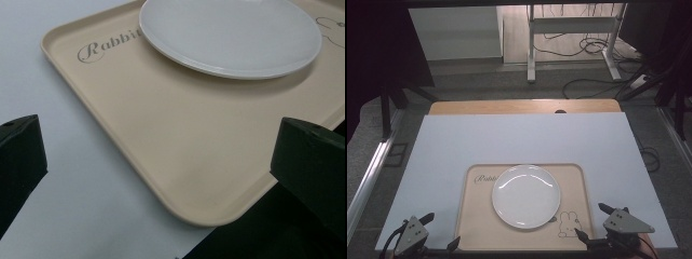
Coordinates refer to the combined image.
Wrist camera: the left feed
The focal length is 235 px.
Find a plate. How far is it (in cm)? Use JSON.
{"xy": [229, 32], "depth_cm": 28.3}
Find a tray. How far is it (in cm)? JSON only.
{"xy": [130, 120], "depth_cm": 20.1}
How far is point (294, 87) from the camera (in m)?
0.229
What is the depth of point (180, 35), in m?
0.279
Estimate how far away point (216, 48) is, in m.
0.264
